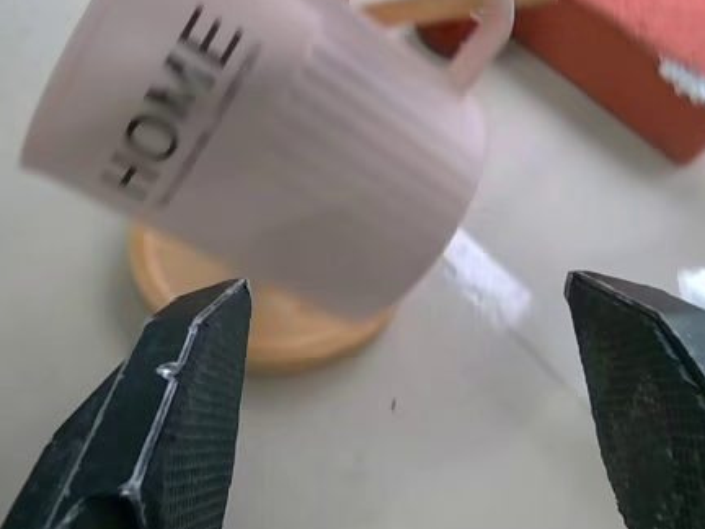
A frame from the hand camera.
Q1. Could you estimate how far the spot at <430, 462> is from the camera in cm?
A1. It's 24.9 cm away.

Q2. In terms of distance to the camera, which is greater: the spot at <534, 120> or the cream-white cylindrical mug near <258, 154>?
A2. The spot at <534, 120> is further.

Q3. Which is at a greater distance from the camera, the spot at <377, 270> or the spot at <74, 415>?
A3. The farther one is the spot at <377, 270>.

